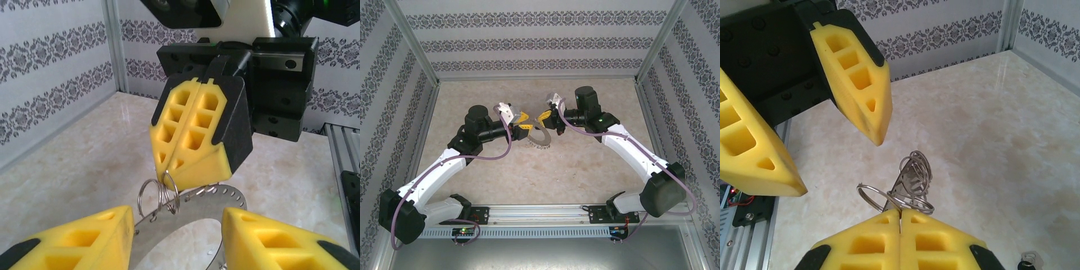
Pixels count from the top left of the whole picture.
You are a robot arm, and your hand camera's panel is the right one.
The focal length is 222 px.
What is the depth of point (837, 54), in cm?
10.9
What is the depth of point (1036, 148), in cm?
43.4
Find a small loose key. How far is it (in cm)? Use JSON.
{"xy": [1028, 260], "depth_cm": 30.6}
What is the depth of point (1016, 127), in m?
0.480
